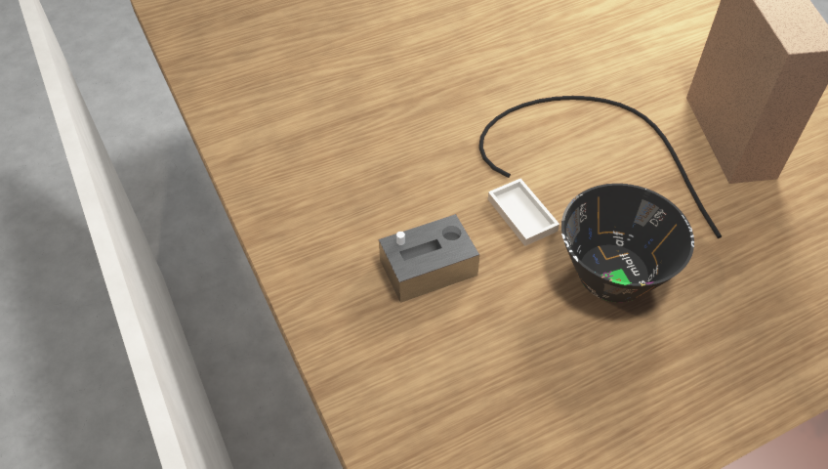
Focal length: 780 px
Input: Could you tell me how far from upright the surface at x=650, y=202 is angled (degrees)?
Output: 20
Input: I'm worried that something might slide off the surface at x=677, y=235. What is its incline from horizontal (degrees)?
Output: 69
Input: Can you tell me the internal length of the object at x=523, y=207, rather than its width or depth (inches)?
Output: 3
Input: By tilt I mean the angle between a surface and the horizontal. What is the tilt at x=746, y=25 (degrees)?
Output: 90
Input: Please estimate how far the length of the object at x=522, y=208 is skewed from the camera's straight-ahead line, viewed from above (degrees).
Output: 28
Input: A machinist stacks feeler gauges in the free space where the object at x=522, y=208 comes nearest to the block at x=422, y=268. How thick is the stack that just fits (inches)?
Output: 3
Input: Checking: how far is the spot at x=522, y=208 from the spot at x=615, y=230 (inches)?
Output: 5
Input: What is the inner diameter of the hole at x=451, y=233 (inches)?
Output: 1
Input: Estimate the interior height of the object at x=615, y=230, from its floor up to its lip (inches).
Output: 3
